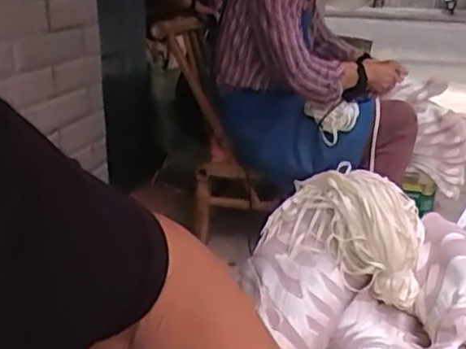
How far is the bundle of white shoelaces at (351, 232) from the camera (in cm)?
119.4
